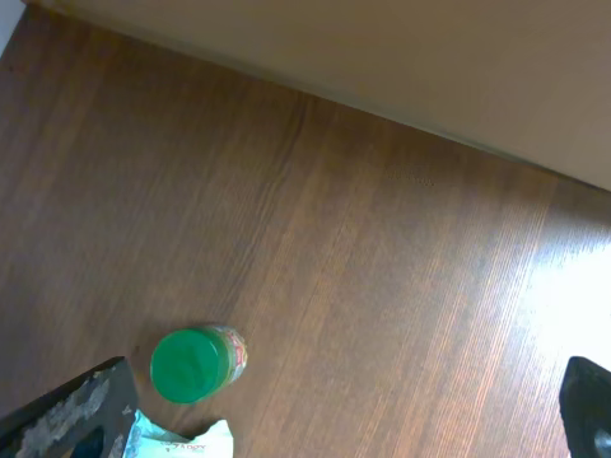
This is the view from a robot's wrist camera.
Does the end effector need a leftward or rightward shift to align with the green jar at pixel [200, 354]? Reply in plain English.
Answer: The lateral correction needed for the green jar at pixel [200, 354] is to the left.
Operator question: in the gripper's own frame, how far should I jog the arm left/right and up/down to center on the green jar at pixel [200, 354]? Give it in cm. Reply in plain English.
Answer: To line the gripper up with the green jar at pixel [200, 354] in its own frame, it should move 13.8cm to the left and 18.8cm down.
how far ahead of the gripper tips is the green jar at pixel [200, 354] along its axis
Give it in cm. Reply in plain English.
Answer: Along where the gripper points, the separation between its tips and the green jar at pixel [200, 354] is 21.8cm.
